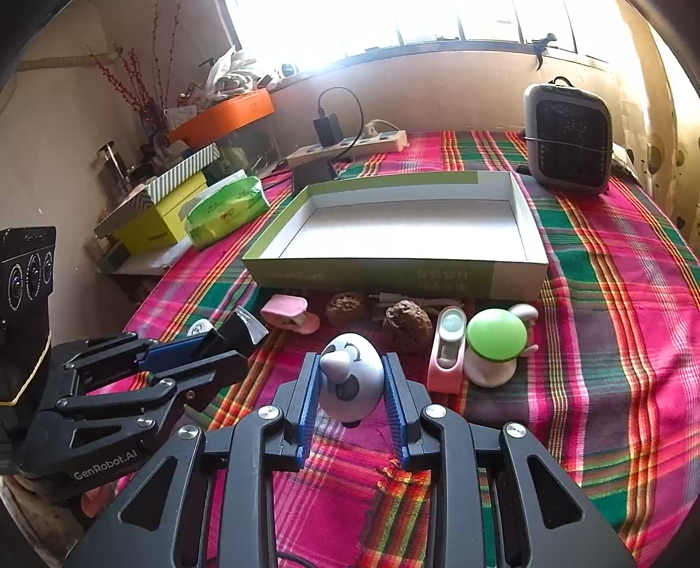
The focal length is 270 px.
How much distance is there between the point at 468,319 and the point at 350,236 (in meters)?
0.15

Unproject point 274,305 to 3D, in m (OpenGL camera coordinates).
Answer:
(-0.054, -0.009, -0.196)

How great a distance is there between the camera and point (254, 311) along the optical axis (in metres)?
0.23

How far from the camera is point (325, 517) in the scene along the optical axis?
0.337ft

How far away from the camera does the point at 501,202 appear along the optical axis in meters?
0.24

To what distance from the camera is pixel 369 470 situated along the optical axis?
11.7 cm

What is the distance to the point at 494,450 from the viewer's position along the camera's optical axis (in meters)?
0.06

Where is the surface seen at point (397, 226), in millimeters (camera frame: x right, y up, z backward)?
(49, 66, -259)

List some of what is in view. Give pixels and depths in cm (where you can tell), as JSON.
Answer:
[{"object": "green-capped mushroom toy", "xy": [495, 344], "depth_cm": 11.6}, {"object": "open shallow box", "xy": [393, 262], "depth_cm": 17.3}, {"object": "white egg-shaped toy", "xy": [350, 380], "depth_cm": 10.6}, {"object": "plaid tablecloth", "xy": [612, 305]}]

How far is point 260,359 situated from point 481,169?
1.172ft

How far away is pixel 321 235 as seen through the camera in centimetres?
28.5

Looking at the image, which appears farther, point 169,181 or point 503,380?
point 169,181

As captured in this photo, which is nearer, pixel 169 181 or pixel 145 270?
pixel 169 181

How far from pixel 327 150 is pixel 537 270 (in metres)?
0.47

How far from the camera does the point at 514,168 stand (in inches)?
11.89

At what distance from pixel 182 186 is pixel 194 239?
17.9 centimetres

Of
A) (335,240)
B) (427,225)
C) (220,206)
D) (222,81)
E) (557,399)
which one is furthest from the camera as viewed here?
(222,81)

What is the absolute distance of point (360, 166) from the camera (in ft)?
1.36
